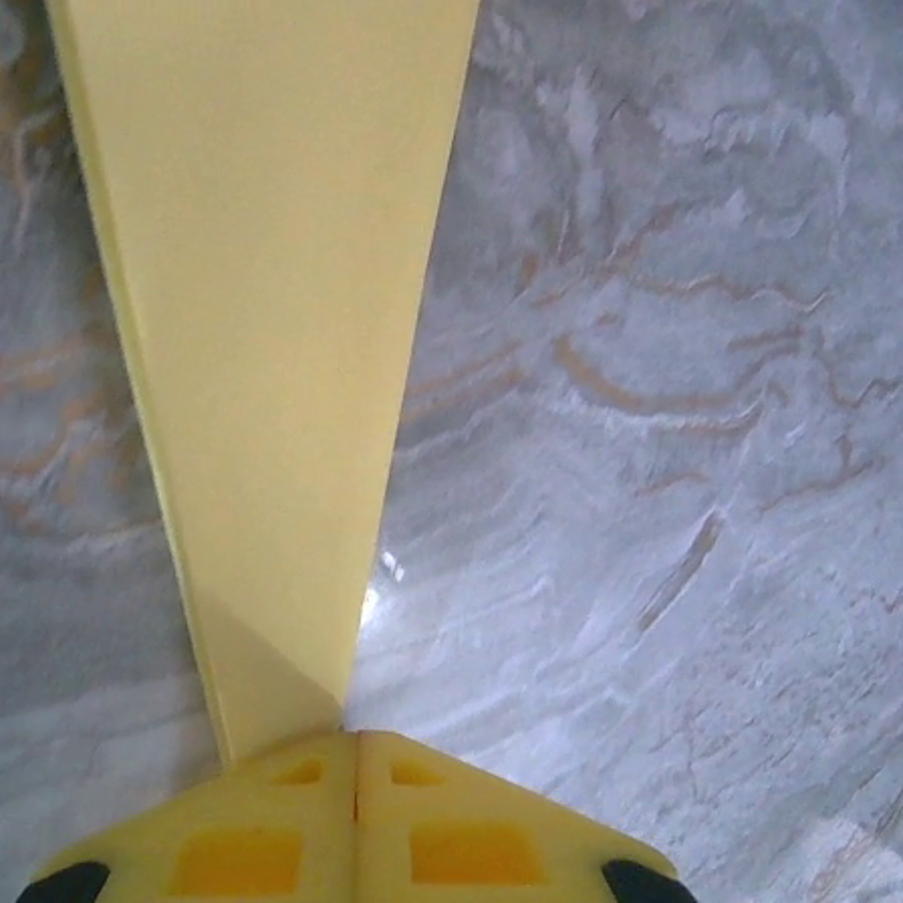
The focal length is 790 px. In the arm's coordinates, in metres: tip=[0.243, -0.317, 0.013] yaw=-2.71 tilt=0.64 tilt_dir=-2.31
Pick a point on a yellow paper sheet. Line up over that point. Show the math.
Yellow paper sheet: pixel (263, 140)
Spot straight below the gripper: (340, 775)
Gap right in the picture ≈ -0.014 m
Gap up in the picture ≈ 0.068 m
Picture right, in the arm's axes = (cos(yaw), sin(yaw)) = (cos(-2.71), sin(-2.71)) = (-0.908, -0.418)
Picture up, in the arm's axes = (-sin(yaw), cos(yaw)) = (0.418, -0.908)
Move = gap right · picture right + gap up · picture up = -0.014 · (-0.908, -0.418) + 0.068 · (0.418, -0.908) = (0.041, -0.056) m
Target = tip + move = (0.243, -0.317) + (0.041, -0.056) = (0.284, -0.373) m
Length of the move = √(0.041² + (-0.056)²) = 0.069 m
Lined up already (within 0.02 m)? 0.069 ≥ 0.02, so no
